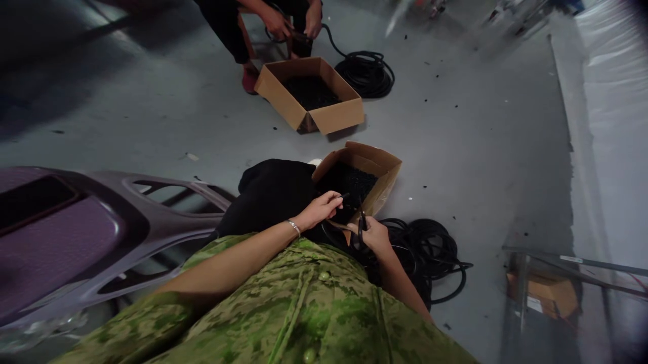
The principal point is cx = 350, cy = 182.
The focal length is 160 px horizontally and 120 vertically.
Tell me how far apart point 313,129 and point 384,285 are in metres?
0.980

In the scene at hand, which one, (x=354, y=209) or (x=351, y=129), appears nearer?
(x=354, y=209)

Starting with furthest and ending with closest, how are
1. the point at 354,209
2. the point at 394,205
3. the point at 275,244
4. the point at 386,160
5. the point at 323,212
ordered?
the point at 394,205 > the point at 354,209 > the point at 386,160 > the point at 323,212 > the point at 275,244

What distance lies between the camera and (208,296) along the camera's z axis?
0.215m

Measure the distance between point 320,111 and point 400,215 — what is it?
0.890 meters

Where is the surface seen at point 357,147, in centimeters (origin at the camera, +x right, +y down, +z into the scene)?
(3.0, -19.2, 67.3)

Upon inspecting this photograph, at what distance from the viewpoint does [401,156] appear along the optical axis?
109.4cm

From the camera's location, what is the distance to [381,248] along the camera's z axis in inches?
14.46

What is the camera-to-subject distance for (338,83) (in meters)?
0.924

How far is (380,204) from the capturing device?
0.567 m

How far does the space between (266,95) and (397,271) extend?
1169 millimetres

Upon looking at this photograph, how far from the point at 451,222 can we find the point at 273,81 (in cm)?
151.2

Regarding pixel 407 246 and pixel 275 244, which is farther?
pixel 407 246

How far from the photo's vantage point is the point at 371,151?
0.672 metres

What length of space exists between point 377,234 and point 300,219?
7.49 inches

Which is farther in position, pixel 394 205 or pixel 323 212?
pixel 394 205

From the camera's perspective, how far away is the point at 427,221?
988mm

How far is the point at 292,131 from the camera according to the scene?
95.1cm

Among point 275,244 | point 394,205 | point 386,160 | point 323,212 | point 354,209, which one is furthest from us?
point 394,205

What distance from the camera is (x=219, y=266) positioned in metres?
0.233

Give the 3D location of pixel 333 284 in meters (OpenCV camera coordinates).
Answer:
(-0.019, 0.152, 0.181)

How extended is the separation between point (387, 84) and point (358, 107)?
1.768ft

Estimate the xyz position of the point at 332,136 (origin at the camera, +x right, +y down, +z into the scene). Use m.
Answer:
(-0.108, -0.366, 0.975)
